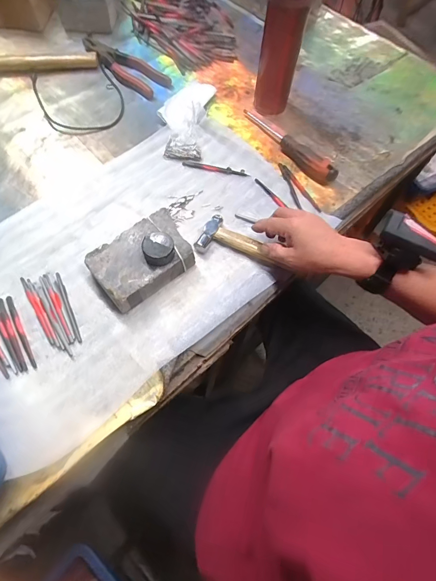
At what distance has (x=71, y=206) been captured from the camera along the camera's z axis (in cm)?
49.9

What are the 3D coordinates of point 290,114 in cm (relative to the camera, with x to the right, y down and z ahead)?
(12.6, -30.9, 59.6)

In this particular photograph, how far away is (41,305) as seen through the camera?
1.403 ft

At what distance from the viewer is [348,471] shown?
0.203m

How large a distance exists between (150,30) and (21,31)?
0.263 metres

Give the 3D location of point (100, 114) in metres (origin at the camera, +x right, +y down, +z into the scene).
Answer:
(-0.207, -0.309, 0.595)

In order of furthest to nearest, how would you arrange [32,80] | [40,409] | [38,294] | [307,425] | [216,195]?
[32,80], [216,195], [38,294], [40,409], [307,425]

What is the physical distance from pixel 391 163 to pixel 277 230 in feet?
0.956

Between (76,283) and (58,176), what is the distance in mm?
195

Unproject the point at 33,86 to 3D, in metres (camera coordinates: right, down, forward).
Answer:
(-0.329, -0.364, 0.605)

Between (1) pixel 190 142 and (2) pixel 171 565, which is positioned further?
(2) pixel 171 565

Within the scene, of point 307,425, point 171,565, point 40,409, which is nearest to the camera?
point 307,425

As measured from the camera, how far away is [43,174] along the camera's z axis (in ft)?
1.730

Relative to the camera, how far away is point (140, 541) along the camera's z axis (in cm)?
78.8

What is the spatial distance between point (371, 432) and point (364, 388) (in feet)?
0.167

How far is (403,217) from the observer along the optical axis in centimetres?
34.4

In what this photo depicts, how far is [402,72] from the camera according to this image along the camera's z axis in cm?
65.6

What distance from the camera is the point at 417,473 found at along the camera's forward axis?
0.174m

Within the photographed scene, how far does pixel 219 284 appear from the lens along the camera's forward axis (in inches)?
17.69

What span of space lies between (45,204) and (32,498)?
379 millimetres

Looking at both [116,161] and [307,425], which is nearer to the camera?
[307,425]

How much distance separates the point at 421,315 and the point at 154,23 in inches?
28.81

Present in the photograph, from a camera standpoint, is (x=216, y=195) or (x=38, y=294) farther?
(x=216, y=195)
